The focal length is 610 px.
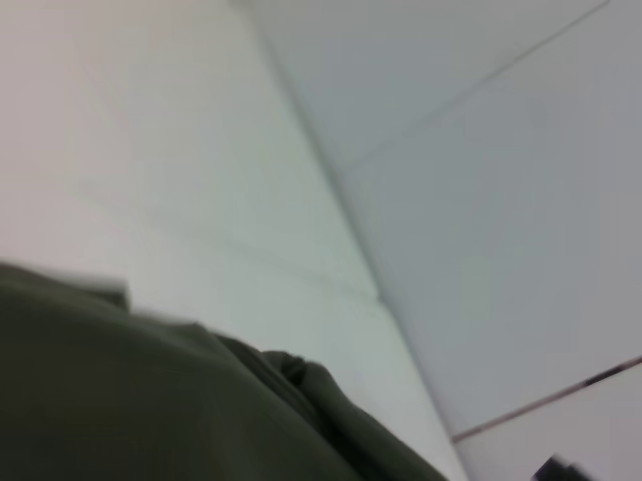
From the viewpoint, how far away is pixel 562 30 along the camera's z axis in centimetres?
67.3

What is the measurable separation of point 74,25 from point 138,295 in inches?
8.11

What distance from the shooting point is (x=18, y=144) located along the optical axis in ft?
0.982

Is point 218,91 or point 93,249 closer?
point 93,249

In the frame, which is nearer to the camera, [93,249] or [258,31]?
[93,249]

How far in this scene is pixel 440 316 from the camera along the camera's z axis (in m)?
0.676

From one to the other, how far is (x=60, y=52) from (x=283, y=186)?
0.817 ft

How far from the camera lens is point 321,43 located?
80.8 centimetres

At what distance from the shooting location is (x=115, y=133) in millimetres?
379

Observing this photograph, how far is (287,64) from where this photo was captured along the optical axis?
82.6 cm

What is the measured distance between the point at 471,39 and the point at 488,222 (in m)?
0.220

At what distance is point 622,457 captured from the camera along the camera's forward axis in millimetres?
574

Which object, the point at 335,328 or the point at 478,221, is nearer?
the point at 335,328

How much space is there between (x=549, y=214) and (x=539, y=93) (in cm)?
13.7

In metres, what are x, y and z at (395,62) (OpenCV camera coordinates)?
(0.100, -0.224, 0.756)

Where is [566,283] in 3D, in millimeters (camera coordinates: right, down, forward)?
(256, 40, 625)

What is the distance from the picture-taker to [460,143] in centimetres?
70.2
